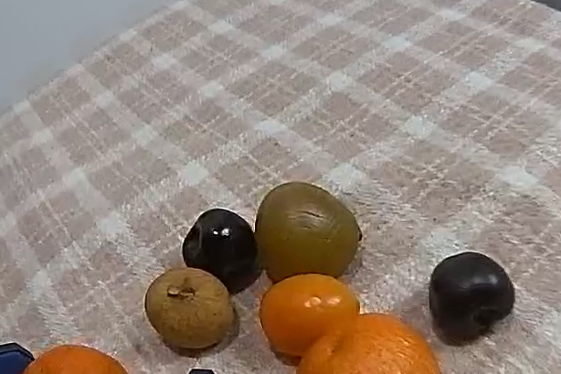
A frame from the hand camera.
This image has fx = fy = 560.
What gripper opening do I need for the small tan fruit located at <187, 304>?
2.6 cm.
